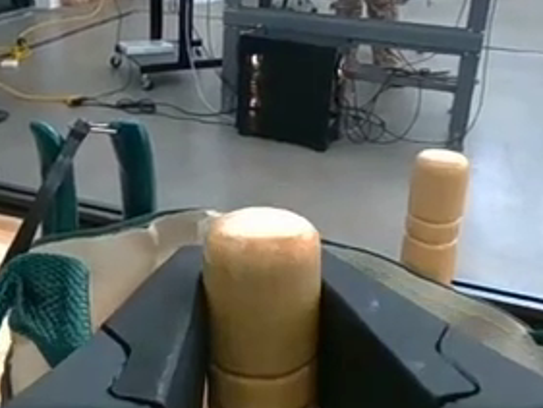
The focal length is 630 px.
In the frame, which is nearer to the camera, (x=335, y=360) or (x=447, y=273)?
(x=335, y=360)

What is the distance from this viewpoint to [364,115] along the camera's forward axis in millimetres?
2967

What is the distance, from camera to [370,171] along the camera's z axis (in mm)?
2631

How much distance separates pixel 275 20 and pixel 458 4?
1020mm

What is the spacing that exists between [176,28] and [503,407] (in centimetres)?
401.4

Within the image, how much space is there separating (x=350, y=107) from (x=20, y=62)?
6.876 feet

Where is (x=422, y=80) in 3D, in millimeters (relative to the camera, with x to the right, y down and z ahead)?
(696, -583, 2975)

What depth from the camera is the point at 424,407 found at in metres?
0.064

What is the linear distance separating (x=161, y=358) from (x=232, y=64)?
2952 millimetres

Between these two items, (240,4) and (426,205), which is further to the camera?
(240,4)

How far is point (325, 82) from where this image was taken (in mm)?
2695

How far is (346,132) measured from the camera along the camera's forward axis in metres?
2.960

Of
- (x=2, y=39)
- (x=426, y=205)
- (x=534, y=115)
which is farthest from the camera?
(x=2, y=39)

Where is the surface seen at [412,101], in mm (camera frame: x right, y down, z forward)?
(722, -537, 3307)

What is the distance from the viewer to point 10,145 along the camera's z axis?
2.634 metres

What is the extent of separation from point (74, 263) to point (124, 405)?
119mm

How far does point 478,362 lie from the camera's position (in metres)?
0.069

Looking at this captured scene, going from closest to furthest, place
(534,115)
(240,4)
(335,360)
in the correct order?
(335,360) → (240,4) → (534,115)

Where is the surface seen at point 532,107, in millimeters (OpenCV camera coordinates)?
(1362, -516, 3414)

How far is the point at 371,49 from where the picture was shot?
3016 mm

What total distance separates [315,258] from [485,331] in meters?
0.119

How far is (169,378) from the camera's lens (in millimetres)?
63

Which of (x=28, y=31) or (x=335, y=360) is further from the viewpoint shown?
(x=28, y=31)
